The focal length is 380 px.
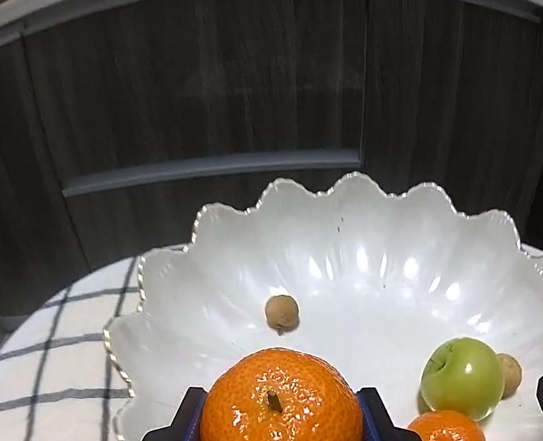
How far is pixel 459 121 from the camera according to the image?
0.667m

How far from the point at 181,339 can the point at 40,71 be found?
24.49 inches

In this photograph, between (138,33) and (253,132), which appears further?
(253,132)

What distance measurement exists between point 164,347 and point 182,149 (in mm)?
531

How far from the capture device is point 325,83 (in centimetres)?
63.6

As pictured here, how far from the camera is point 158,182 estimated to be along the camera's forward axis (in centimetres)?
70.8

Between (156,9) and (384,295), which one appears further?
(156,9)

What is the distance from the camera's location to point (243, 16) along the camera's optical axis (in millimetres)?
570

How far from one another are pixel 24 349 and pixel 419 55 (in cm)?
70.4

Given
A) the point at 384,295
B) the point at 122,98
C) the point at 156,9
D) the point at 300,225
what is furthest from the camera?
the point at 122,98

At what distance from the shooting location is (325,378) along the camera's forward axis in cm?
9.4

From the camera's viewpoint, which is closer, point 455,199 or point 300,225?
point 300,225

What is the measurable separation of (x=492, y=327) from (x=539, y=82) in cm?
65.7

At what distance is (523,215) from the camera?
0.745 metres

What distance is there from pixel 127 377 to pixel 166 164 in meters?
0.575

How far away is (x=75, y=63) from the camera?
1.904 ft

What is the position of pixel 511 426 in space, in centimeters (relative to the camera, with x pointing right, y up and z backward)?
(14.2, -11.3, -16.7)

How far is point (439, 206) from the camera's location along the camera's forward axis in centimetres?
28.8

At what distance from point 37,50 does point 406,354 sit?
730mm

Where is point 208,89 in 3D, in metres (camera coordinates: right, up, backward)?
(-0.107, 0.230, -0.633)

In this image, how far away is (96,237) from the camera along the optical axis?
29.94 inches

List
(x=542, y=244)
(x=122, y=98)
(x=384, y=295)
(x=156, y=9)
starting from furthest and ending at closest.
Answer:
(x=542, y=244) → (x=122, y=98) → (x=156, y=9) → (x=384, y=295)

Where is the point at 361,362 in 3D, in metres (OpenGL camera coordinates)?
(0.059, -0.091, -0.233)
